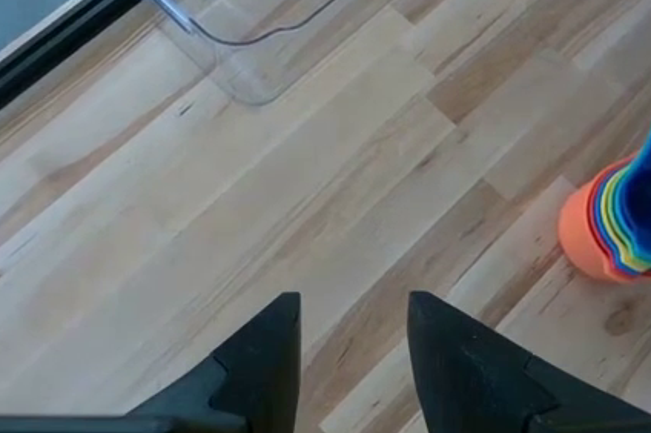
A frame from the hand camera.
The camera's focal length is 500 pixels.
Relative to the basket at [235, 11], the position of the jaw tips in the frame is lower.
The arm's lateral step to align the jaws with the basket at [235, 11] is 82 mm to the left.
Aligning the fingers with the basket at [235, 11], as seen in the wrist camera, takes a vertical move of 87 mm up.
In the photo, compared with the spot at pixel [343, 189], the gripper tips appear lower.
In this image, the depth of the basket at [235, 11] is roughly 439 mm.
